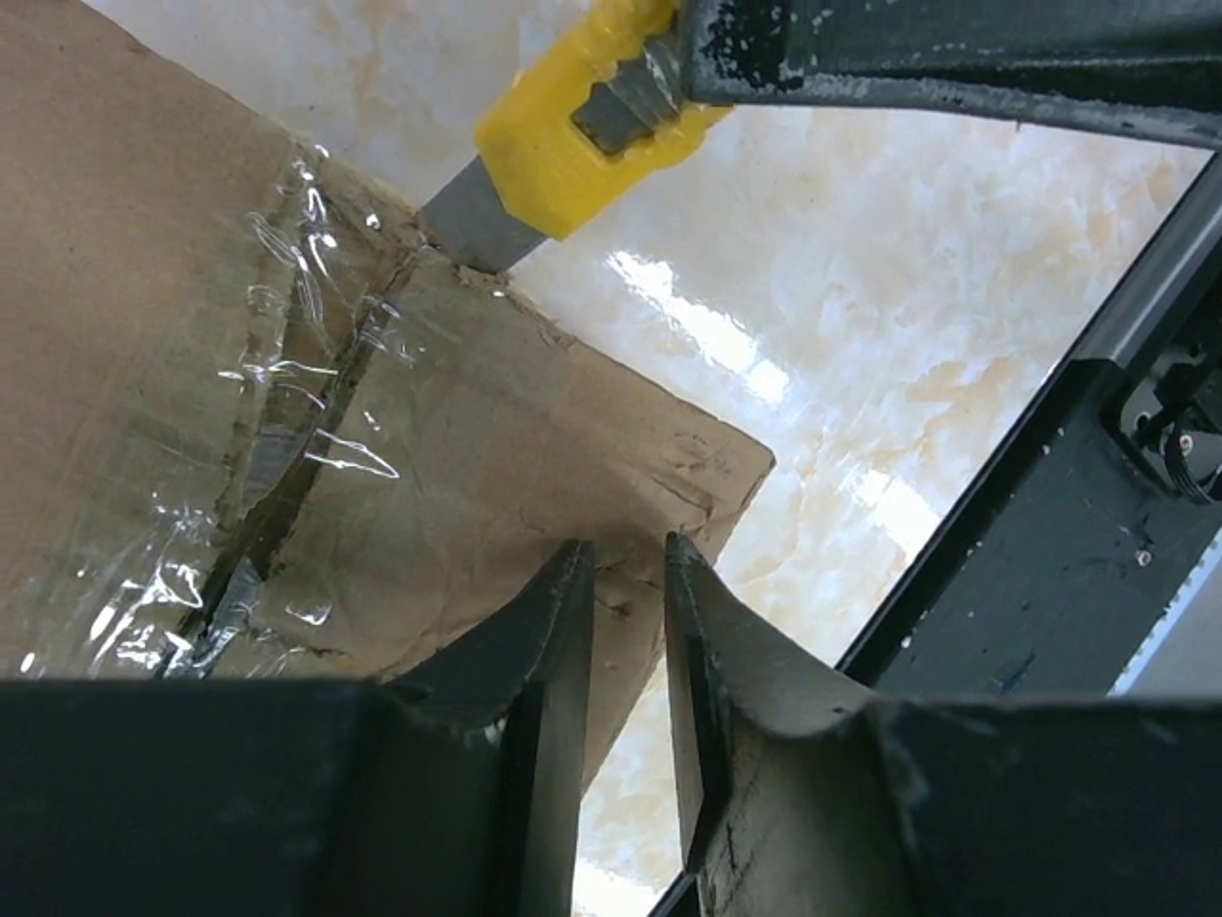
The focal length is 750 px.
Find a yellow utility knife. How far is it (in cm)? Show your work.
Location: (596, 115)
Opposite edges: (516, 79), (623, 190)
Span in pixels = sqrt((623 - 516)**2 + (190 - 79)**2) = 154 px
Actual span ~ 2.1 cm
Distance = focal length * actual span / span in pixels = 750 * 2.1 / 154 = 10.2 cm
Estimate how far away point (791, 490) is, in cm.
28.1
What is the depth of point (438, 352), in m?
0.129
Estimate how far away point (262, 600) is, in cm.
12.7
